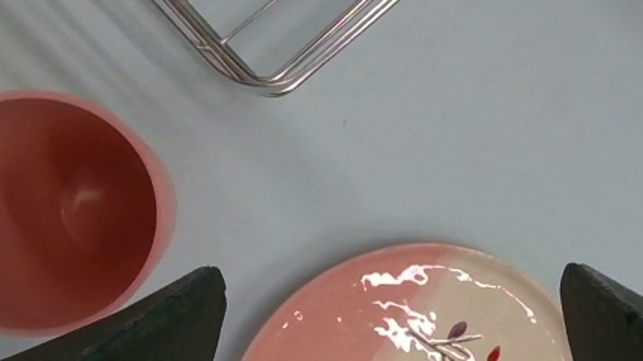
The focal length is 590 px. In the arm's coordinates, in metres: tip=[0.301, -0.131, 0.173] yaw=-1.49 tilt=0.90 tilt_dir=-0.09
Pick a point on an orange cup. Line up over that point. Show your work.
Orange cup: pixel (32, 208)
Where the gripper would land: (330, 247)
Error right in the image ≈ -0.133 m
Error up in the image ≈ 0.022 m
Image right, in the arm's axes = (cos(yaw), sin(yaw)) = (cos(-1.49), sin(-1.49)) = (0.081, -0.997)
Image up, in the arm's axes = (-sin(yaw), cos(yaw)) = (0.997, 0.081)
Move = error right × image right + error up × image up = -0.133 × (0.081, -0.997) + 0.022 × (0.997, 0.081) = (0.011, 0.134) m
New position = tip + move = (0.301, -0.131) + (0.011, 0.134) = (0.312, 0.003) m
Length of the move = √(0.011² + 0.134²) = 0.134 m
Already lined up (within 0.02 m)? 0.134 ≥ 0.02, so no
